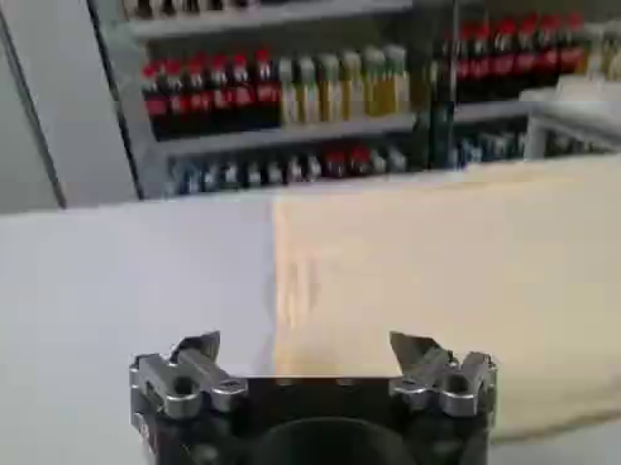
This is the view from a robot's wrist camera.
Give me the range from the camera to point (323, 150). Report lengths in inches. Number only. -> 60.5
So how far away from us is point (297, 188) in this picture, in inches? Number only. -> 26.2
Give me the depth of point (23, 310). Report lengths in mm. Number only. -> 407
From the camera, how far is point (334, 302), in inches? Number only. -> 15.3
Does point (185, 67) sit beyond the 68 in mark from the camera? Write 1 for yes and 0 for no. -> 0
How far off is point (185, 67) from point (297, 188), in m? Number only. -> 0.854
